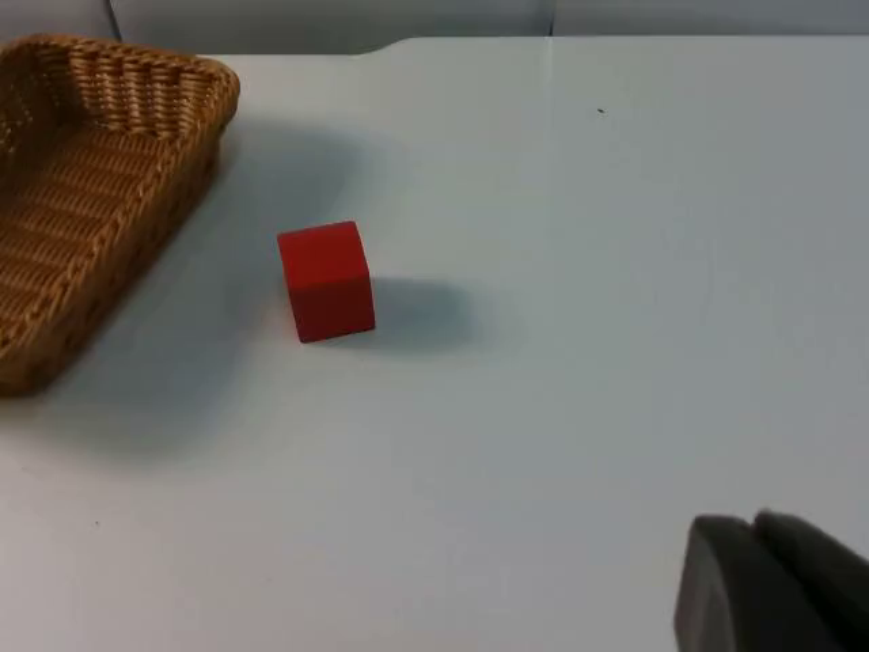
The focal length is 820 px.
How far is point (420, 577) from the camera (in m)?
0.409
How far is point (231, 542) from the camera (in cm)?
42.3
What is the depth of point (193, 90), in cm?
59.3
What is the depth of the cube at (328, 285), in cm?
50.2
